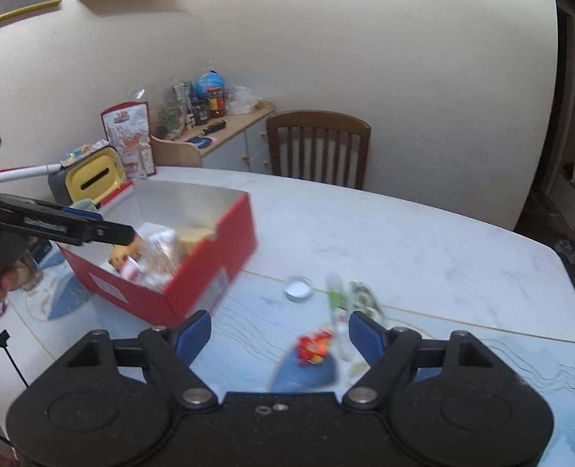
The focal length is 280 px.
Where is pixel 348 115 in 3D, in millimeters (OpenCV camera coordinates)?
(251, -489, 1065)

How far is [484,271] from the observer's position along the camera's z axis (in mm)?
403

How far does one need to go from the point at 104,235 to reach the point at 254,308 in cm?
23.0

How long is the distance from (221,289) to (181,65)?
1104 millimetres

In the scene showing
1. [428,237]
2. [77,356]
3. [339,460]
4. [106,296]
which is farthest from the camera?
[428,237]

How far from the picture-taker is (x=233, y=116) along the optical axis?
44.36 inches

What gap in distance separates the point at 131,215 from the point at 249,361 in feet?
1.296

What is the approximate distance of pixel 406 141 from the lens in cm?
109.8

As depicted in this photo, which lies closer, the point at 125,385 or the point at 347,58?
the point at 125,385

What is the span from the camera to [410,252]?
450mm

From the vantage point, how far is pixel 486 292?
0.367 metres

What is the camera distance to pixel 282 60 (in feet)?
3.468

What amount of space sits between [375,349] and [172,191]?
0.467 meters

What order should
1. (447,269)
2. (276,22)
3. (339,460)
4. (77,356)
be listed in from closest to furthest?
(339,460)
(77,356)
(447,269)
(276,22)

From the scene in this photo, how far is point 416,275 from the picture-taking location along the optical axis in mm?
409

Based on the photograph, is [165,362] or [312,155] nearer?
[165,362]

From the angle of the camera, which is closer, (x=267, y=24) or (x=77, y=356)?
(x=77, y=356)

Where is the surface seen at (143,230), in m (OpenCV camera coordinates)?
(-0.304, -0.009, 0.537)

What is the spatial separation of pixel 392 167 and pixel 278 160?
0.528 meters

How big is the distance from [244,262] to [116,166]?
51.3cm

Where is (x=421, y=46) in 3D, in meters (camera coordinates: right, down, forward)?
(0.528, -0.748, 0.827)

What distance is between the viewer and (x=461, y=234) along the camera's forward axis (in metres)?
0.482

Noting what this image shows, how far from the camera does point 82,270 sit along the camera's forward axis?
13.67 inches
